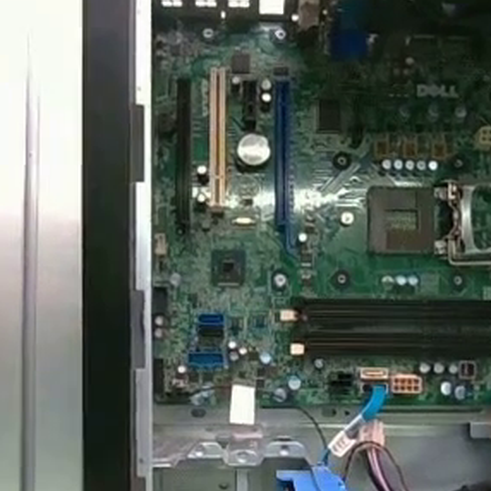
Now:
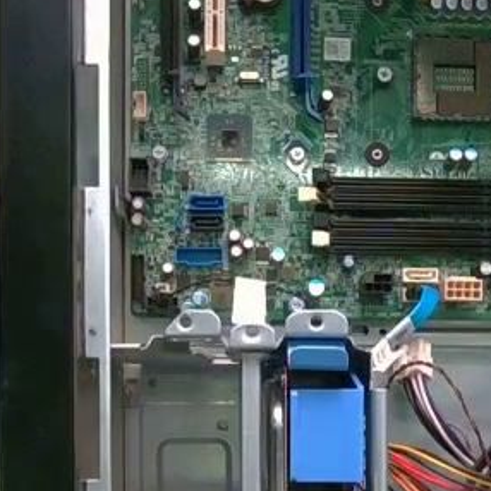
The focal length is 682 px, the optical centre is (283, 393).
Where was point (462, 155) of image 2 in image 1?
[406, 280]
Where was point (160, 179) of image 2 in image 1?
[175, 299]
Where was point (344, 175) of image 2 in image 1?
[316, 297]
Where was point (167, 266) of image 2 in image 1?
[181, 368]
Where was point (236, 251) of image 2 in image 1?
[233, 356]
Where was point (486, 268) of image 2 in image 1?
[424, 368]
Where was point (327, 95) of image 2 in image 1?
[302, 236]
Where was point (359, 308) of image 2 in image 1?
[328, 396]
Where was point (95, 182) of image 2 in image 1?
[143, 365]
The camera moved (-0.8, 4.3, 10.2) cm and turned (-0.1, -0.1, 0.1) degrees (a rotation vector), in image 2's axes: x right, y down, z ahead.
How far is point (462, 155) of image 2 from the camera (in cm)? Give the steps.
Match in image 1: (406, 280)
Lens distortion: small
With the camera's turn undone = (406, 280) rotated by (0.1, 0.1, -0.1) degrees = (407, 279)
Parallax in y = 279 - 155 = 124 px
Pixels from centre = 279 - 393 = -114 px
Depth = (focal length * move down - pixels from centre * move ahead) / parallax = (682 * 4.3 - (-114) * 10.2) / 124 = (2932.6 - (-1162.8)) / 124 = 4095.4 / 124 = 33.0 cm
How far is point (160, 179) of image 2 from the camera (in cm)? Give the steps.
Match in image 1: (175, 299)
Lens distortion: small
With the camera's turn undone = (175, 299) rotated by (0.1, 0.1, -0.1) degrees = (176, 298)
Parallax in y = 298 - 179 = 119 px
Pixels from centre = 298 - 393 = -95 px
Depth = (focal length * move down - pixels from centre * move ahead) / parallax = (682 * 4.3 - (-95) * 10.2) / 119 = (2932.6 - (-969)) / 119 = 3901.6 / 119 = 32.8 cm
